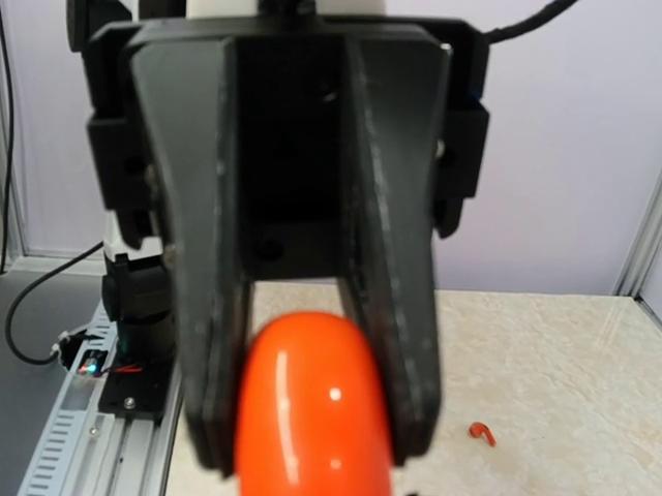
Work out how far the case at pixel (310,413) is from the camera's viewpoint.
6.3 cm
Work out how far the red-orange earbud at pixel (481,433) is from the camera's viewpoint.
54.0 cm
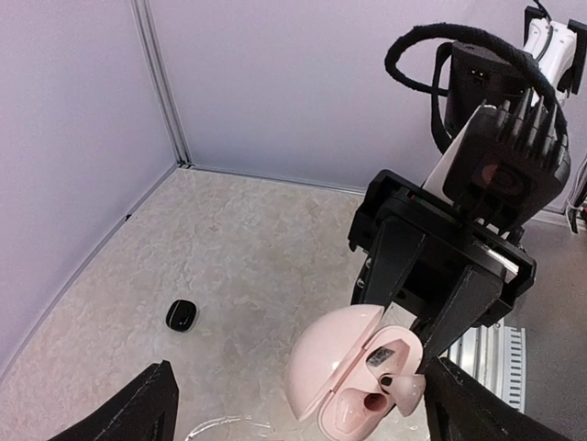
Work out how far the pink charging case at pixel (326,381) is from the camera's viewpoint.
8.9 cm
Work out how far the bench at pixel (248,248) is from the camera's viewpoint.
59.8 cm
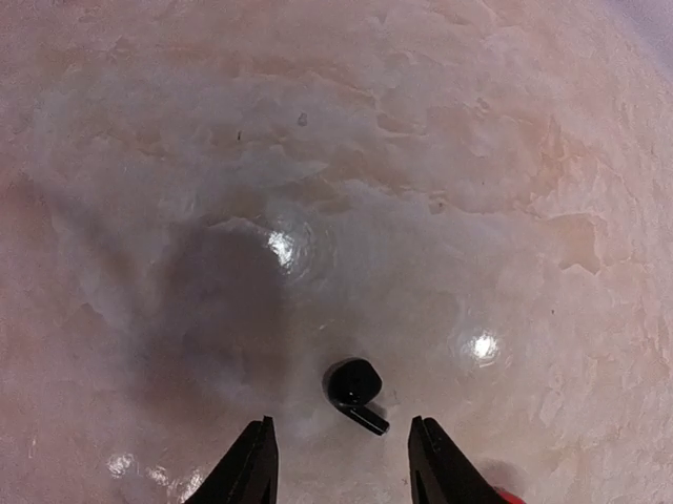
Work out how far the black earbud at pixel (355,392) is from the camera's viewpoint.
11.6 cm
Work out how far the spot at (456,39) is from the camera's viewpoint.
14.3 cm
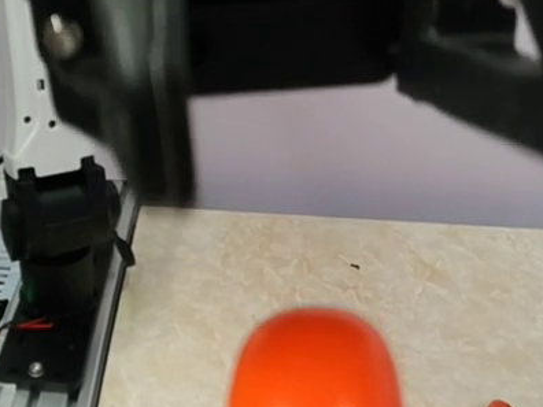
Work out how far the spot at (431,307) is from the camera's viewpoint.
65.6 cm
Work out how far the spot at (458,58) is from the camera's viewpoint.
11.1 cm
